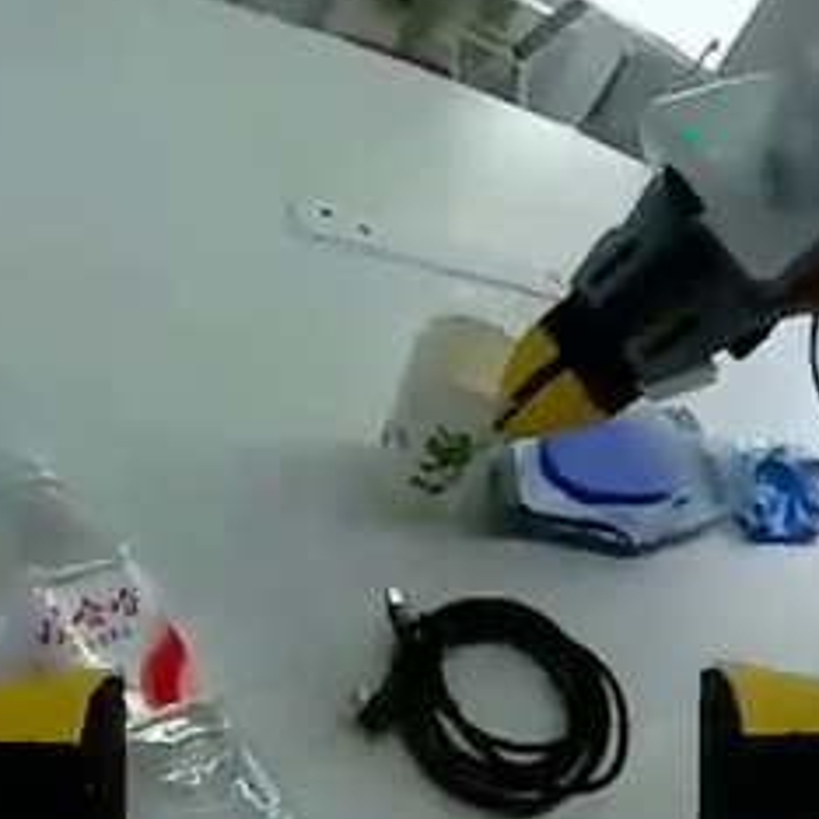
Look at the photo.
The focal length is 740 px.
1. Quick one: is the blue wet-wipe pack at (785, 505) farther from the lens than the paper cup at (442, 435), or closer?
Farther
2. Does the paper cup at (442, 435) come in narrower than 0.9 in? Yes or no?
No
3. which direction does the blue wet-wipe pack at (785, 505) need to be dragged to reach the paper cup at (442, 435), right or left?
Left
